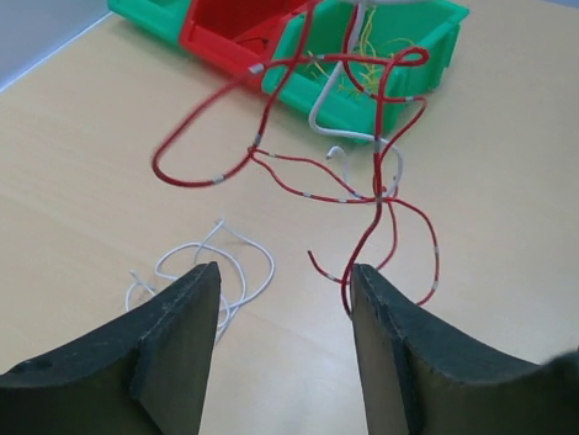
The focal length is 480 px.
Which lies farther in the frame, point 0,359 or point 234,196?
point 234,196

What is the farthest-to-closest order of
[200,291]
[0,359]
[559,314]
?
[559,314] → [0,359] → [200,291]

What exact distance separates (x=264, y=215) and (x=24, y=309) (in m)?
0.190

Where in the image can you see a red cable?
[378,181]

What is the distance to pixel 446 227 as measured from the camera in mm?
397

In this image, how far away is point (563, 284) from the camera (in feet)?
1.189

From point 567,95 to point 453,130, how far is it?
150 mm

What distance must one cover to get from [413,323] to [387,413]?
0.69 inches

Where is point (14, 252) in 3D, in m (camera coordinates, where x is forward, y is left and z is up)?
(0.377, 0.213, -0.027)

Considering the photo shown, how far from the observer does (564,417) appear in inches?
1.38

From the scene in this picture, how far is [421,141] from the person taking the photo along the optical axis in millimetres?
464

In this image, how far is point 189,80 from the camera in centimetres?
51.9

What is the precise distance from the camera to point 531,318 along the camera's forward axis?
1.129ft

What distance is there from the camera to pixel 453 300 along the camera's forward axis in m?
0.354

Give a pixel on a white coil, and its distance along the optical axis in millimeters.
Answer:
(271, 266), 369 millimeters

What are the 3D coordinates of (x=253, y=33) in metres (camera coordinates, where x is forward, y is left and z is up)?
(0.572, 0.043, 0.218)

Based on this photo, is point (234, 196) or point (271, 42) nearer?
point (234, 196)

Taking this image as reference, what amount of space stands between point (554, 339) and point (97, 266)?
33.9 cm

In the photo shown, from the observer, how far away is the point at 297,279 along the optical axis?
36.5 centimetres
